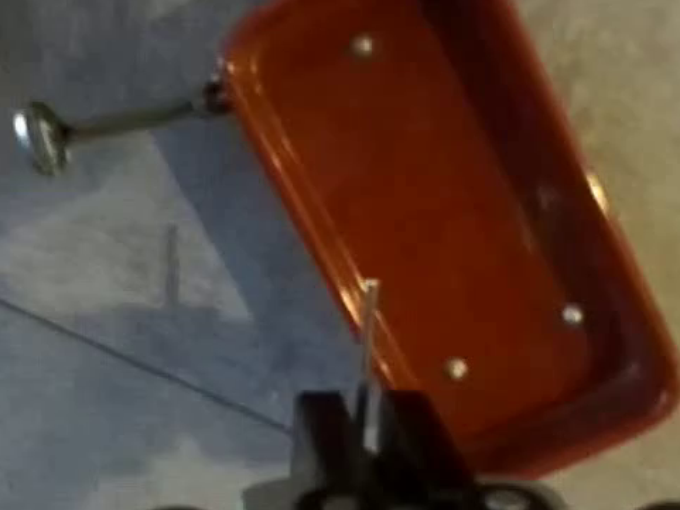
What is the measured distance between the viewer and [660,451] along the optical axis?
0.24 meters

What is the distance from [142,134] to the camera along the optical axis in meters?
0.23

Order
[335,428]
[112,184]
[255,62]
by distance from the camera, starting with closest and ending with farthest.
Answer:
1. [335,428]
2. [255,62]
3. [112,184]

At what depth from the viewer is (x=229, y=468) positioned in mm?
249

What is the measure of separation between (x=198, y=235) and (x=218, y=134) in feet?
0.08

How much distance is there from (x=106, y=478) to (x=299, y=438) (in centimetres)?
11.2

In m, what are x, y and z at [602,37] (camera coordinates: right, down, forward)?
(0.052, -0.044, 0.228)

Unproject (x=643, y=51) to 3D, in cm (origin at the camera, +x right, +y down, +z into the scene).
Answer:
(6.0, -4.1, 22.8)

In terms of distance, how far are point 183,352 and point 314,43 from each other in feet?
0.27

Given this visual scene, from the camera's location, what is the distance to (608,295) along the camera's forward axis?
208 mm

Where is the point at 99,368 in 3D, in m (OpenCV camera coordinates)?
(-0.058, 0.027, 0.246)

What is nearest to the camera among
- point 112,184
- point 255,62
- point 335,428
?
point 335,428

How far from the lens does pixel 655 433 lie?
24.2 centimetres

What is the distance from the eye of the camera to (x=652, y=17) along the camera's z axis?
22.7 cm

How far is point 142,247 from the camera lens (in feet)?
0.79

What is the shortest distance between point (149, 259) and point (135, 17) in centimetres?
5.4

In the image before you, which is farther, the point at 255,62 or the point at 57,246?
the point at 57,246

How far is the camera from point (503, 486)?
13.5 cm

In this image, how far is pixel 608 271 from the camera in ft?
0.67

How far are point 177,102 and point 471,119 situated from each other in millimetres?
63

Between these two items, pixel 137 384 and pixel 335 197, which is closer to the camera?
pixel 335 197

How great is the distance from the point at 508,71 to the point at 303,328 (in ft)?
0.25

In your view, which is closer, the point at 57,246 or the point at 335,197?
the point at 335,197
